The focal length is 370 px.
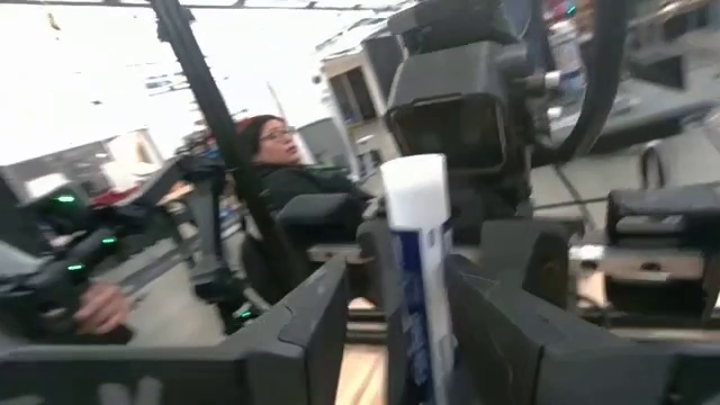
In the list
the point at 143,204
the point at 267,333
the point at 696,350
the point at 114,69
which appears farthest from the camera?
the point at 114,69

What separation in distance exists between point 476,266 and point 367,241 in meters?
0.076

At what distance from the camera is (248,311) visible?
0.801 meters

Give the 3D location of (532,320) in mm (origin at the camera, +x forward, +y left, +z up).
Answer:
(66, -31, -21)

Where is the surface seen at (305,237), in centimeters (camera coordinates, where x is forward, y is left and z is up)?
(19.2, 2.9, -1.8)

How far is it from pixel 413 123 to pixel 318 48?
4.297 m

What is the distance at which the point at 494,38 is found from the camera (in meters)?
0.178

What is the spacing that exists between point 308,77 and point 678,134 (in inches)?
147.00

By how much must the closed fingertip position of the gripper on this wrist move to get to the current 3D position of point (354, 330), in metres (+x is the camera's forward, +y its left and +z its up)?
(0.524, 0.021, -0.201)

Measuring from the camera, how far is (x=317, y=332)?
6.5 centimetres

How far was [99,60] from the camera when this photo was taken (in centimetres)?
304.7

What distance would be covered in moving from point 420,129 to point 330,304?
3.91 inches

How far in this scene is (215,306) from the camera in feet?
2.575

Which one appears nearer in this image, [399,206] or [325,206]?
[399,206]

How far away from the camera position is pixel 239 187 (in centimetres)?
56.5

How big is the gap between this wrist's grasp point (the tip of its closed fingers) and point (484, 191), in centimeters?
7.2

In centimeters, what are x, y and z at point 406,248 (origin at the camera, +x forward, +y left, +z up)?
(9.9, -1.2, -1.2)

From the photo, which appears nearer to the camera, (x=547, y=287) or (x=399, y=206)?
(x=399, y=206)

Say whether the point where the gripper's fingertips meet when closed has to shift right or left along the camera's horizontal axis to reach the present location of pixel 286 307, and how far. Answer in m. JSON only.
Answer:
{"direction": "left", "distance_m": 0.025}

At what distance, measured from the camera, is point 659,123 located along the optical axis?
2.413ft

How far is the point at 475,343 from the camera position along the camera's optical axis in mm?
84

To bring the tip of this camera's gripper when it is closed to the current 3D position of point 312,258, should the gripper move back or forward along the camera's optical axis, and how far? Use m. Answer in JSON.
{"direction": "forward", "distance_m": 0.084}

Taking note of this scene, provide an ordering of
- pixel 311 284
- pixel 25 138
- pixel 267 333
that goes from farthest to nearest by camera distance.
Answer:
pixel 25 138
pixel 311 284
pixel 267 333

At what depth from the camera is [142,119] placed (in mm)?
3258

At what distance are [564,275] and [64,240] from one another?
60.9 cm

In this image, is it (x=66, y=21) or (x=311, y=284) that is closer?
(x=311, y=284)
